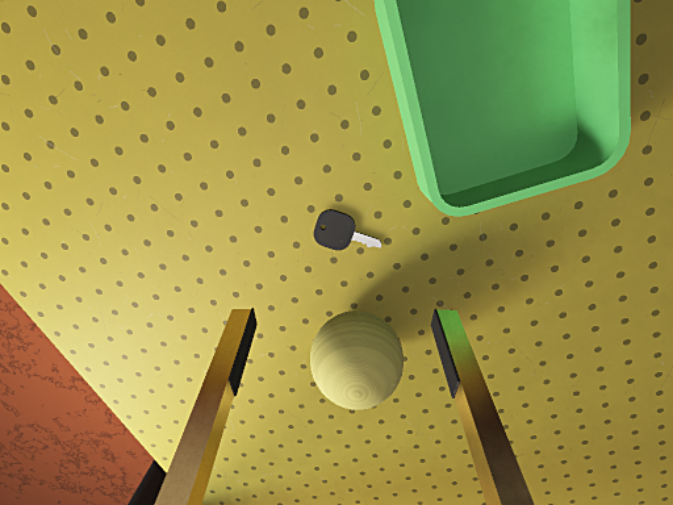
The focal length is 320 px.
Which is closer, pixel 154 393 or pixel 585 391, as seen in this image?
pixel 585 391

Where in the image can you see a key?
(339, 232)

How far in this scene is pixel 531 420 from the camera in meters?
0.288

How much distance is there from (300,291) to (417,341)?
0.104 m

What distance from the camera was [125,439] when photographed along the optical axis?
1.471 m

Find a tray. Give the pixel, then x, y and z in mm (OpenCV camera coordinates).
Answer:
(509, 94), at (102, -93, 188)

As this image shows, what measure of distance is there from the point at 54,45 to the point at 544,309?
0.374m

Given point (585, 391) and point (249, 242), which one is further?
point (585, 391)

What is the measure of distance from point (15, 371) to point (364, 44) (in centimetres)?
189.7

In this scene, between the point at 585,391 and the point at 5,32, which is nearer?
the point at 5,32

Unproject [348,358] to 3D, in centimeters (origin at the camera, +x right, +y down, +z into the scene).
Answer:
(0.8, 6.6, 19.9)

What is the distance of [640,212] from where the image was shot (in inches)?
8.38

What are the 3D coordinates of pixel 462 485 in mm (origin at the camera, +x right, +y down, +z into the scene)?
(128, 239, 327)

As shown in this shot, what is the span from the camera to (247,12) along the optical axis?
182 mm

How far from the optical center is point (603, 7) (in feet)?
0.493

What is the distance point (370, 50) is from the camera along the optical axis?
18.6cm

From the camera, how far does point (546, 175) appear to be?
0.604ft

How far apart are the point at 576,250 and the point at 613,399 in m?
0.152

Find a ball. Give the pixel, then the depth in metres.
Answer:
(356, 359), 0.198 metres

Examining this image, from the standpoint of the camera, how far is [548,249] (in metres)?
0.226
